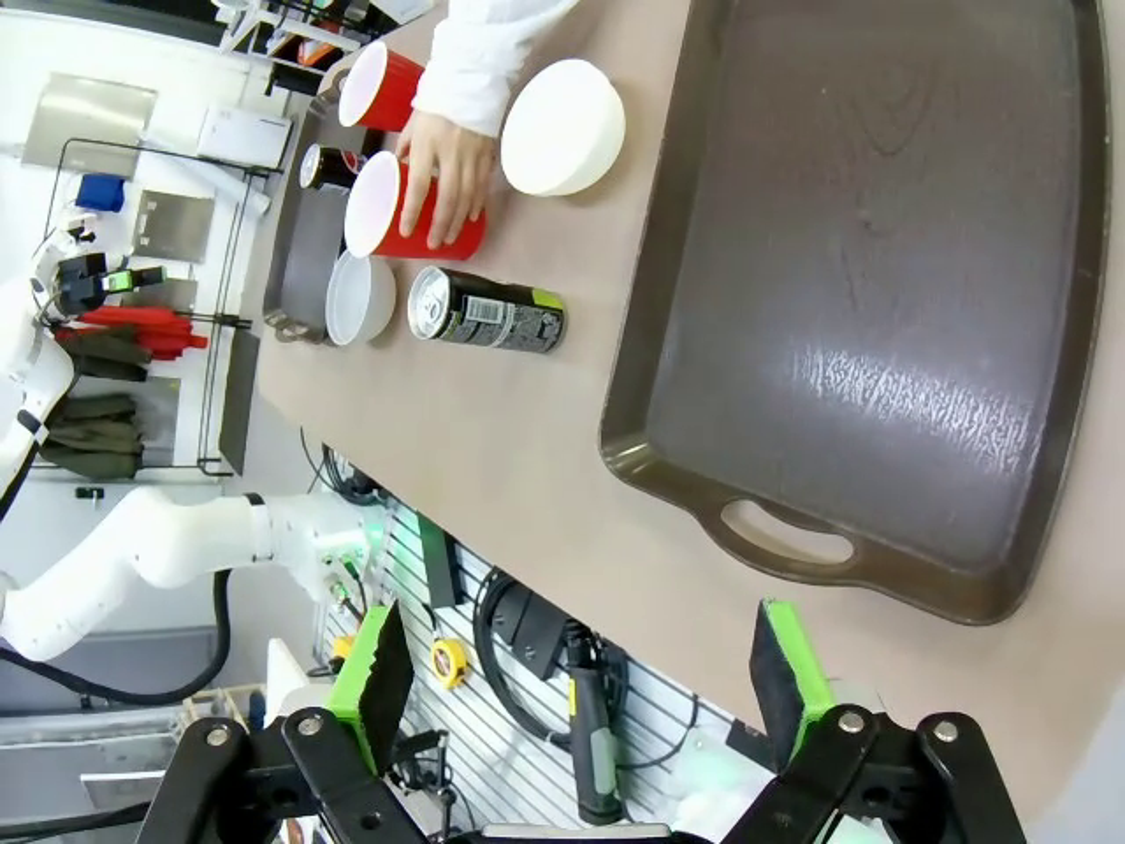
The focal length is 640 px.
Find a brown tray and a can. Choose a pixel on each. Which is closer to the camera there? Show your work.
Brown tray: at (856, 338), depth ≈ 33.1 cm
Can: at (454, 306), depth ≈ 42.3 cm
Compare the depths: 33.1 < 42.3
Answer: brown tray
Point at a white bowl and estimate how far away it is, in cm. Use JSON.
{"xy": [565, 130], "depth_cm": 43.7}
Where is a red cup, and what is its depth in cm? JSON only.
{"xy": [380, 87], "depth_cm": 55.0}
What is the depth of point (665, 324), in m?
0.426
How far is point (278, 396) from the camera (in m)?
0.972
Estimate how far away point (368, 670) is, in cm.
10.9
